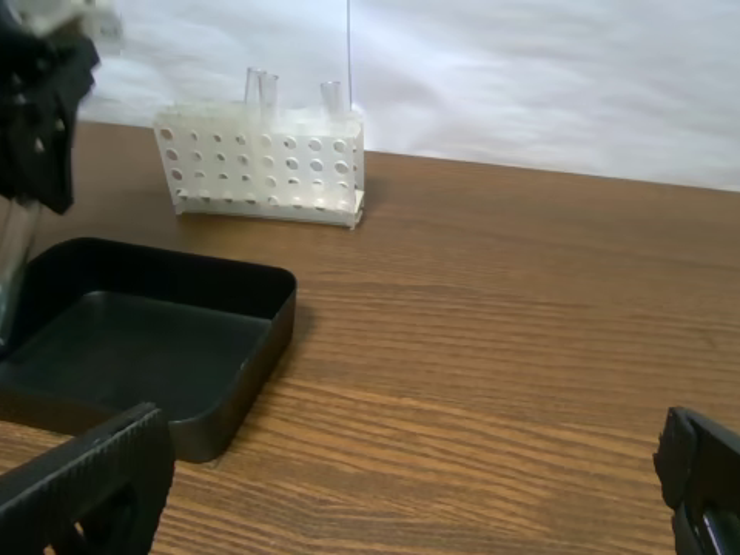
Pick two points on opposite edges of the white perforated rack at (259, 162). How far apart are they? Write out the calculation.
True size: about 17.8 cm
Opposite edges: (158, 138), (362, 154)
Size in pixels = sqrt((362 - 158)^2 + (154 - 138)^2) = 205 px
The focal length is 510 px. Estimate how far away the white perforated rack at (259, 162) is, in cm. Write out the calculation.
Depth = focal length * true size / size in pixels = 510 * 17.8 / 205 = 44.3 cm
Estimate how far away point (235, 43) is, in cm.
57.9
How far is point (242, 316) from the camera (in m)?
0.359
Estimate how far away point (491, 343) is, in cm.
35.2
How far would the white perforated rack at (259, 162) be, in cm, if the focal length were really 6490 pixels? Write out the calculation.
Depth = focal length * true size / size in pixels = 6490 * 17.8 / 205 = 563.5 cm
